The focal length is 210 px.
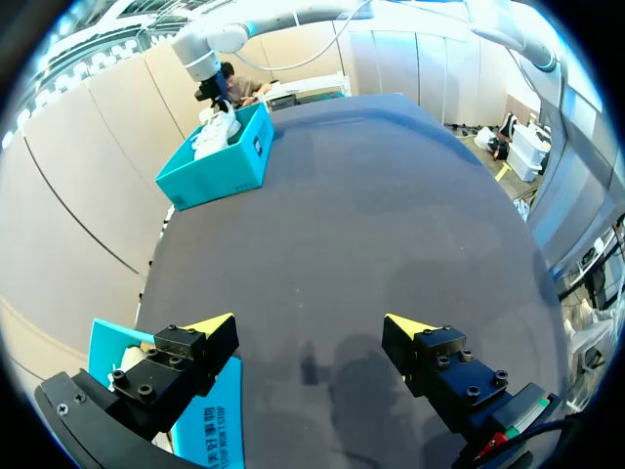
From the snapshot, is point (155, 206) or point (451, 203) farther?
point (155, 206)

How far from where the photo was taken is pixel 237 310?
332 millimetres

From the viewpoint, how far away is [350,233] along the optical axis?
37.8 cm

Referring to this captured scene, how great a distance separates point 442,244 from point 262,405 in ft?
1.315

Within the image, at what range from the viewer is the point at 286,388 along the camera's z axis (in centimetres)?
24.1

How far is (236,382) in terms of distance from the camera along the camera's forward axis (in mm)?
244

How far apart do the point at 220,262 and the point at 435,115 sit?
2.619 m

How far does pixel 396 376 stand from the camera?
22.0cm

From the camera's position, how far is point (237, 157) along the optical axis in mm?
440

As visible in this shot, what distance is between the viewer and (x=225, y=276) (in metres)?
0.381

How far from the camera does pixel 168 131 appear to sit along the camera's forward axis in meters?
1.701

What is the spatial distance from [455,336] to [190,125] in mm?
2760

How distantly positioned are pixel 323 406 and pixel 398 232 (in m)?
0.317

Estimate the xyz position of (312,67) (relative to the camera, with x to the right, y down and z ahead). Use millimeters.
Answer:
(13, -1852, 1662)

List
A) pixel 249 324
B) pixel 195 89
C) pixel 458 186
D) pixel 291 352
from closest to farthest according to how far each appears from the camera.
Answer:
1. pixel 291 352
2. pixel 249 324
3. pixel 458 186
4. pixel 195 89

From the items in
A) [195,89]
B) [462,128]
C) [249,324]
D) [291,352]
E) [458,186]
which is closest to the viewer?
[291,352]

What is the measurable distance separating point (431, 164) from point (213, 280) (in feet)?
1.921

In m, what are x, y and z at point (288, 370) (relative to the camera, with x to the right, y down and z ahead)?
(-0.032, 0.192, 0.257)

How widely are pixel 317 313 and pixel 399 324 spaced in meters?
0.230

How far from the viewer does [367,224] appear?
381 mm

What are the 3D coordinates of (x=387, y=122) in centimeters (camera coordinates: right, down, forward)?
(27.4, -41.9, 61.9)

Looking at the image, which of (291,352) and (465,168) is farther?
(465,168)

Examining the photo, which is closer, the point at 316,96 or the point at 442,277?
the point at 442,277
